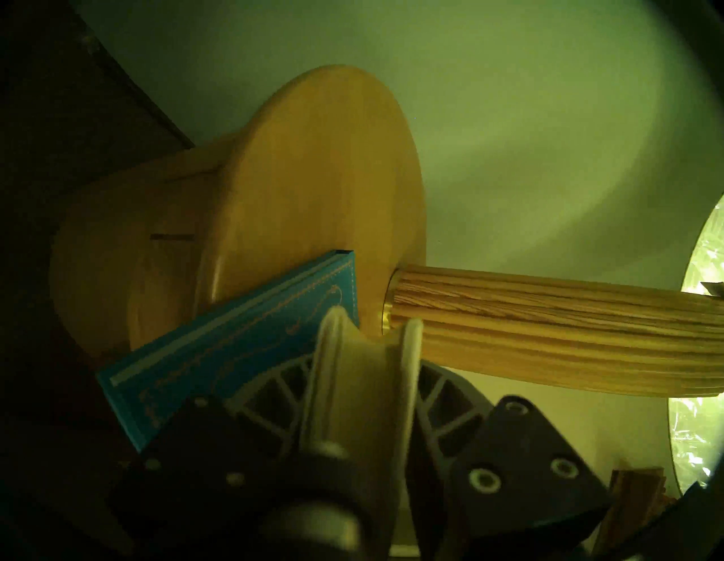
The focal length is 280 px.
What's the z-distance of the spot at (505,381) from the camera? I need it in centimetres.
97.1 centimetres

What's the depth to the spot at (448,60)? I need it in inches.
14.1 inches

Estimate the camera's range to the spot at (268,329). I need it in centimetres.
12.2 centimetres

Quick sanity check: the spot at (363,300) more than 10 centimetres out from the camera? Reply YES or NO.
YES

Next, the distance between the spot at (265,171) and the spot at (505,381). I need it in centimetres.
111.2 centimetres

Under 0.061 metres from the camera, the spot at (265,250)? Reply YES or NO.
NO

